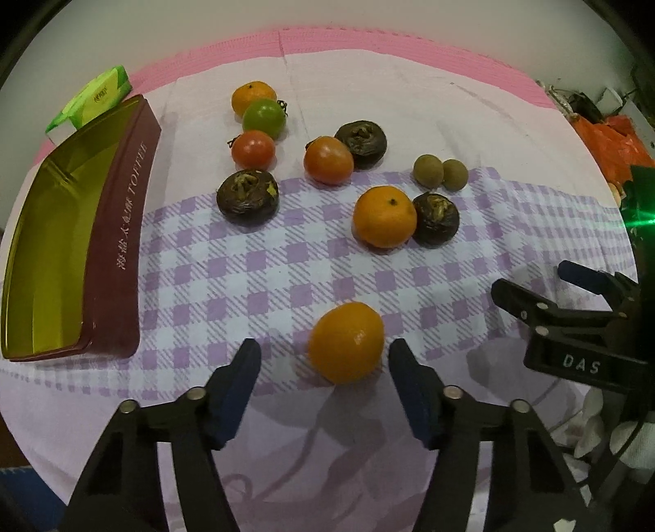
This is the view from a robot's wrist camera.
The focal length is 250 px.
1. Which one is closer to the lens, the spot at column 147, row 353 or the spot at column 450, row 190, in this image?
the spot at column 147, row 353
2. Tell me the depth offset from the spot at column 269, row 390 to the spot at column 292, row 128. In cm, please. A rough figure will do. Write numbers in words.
six centimetres
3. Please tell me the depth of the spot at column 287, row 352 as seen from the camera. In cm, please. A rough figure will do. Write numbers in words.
fourteen centimetres
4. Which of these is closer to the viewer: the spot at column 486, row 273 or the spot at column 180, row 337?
the spot at column 180, row 337
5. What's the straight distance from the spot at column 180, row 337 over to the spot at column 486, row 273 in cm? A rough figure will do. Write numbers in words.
twenty-one centimetres
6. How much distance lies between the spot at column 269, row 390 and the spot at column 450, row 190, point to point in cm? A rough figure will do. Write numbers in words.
nineteen centimetres
